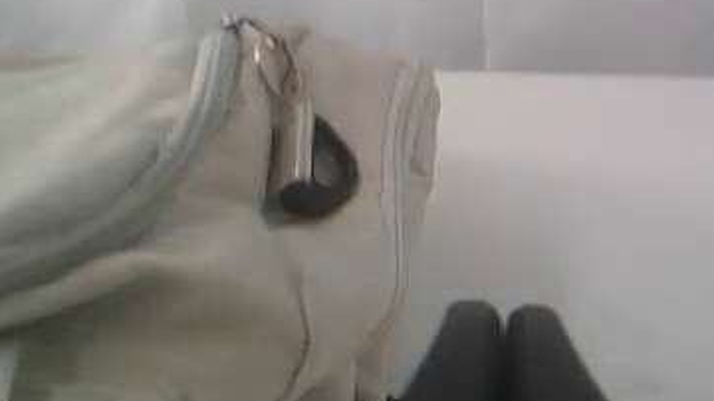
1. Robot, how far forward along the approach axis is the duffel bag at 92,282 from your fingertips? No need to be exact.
13 cm
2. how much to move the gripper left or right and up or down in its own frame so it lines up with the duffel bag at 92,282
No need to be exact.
left 11 cm, down 6 cm
